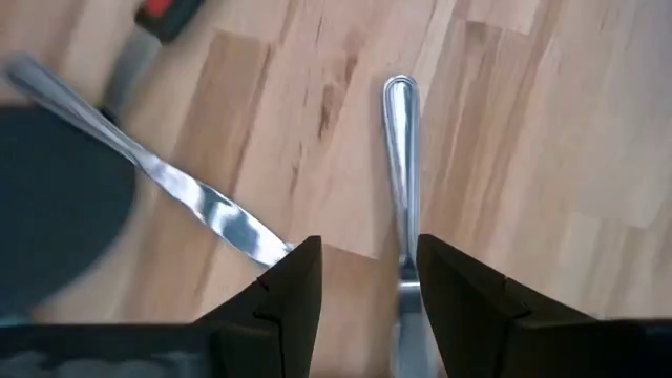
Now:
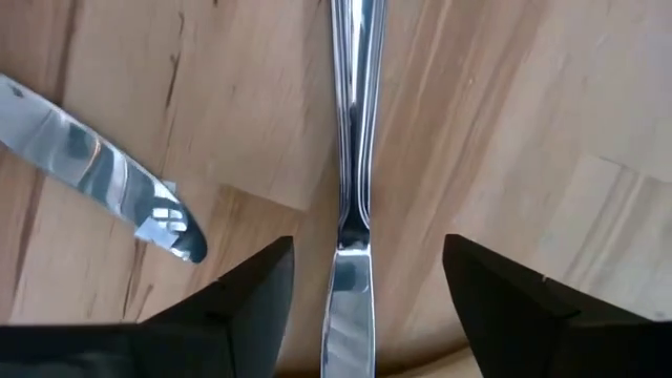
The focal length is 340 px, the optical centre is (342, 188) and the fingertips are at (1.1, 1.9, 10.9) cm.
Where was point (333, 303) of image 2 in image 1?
[405, 323]
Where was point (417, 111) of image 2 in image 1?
[446, 188]
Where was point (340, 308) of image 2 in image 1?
[410, 325]
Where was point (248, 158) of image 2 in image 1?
[338, 225]
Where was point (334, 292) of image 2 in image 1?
[402, 314]
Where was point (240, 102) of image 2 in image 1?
[334, 193]
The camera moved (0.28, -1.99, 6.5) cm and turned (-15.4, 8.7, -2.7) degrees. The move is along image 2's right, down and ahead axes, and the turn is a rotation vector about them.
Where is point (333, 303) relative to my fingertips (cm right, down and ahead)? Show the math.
Match in image 1: (405, 323)
Lens distortion: small
With the camera's turn undone = (405, 323) rotated by (15.4, -8.7, 2.7) degrees = (346, 225)
Shift in y = 225 - 303 = -78 px
Pixels from centre = 225 - 188 = 37 px
Depth = (focal length * move down - pixels from centre * move ahead) / shift = (340 * (-1.99) - 37 * 6.5) / (-78) = (-676.6 - 240.5) / (-78) = -917.1 / (-78) = 11.8 cm
Right of the camera = (x - centre x) * depth / focal length = (333 - 342) * 11.8 / 340 = -0.3 cm
Down from the camera = (y - centre y) * depth / focal length = (303 - 188) * 11.8 / 340 = 4.0 cm
From the fingertips = (right, down, depth) - fingertips = (-0.3, 4.0, 11.8) - (1.1, 1.9, 10.9) = (-1.4, 2.1, 0.9) cm
Would closing now pinch that exact spot? no
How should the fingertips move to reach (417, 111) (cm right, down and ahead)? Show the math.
Match in image 1: (446, 188)
Lens distortion: small
With the camera's turn undone = (446, 188) rotated by (15.4, -8.7, 2.7) degrees = (396, 100)
Shift in x = 396 - 417 = -21 px
Pixels from centre = 396 - 342 = 54 px
Depth = (focal length * move right - pixels from centre * move ahead) / shift = (340 * 0.28 - 54 * 6.5) / (-21) = (95.2 - 351) / (-21) = -255.8 / (-21) = 12.2 cm
Right of the camera = (x - centre x) * depth / focal length = (417 - 342) * 12.2 / 340 = 2.7 cm
Down from the camera = (y - centre y) * depth / focal length = (111 - 188) * 12.2 / 340 = -2.8 cm
From the fingertips = (right, down, depth) - fingertips = (2.7, -2.8, 12.2) - (1.1, 1.9, 10.9) = (1.6, -4.7, 1.3) cm
Would closing now pinch that exact spot? no
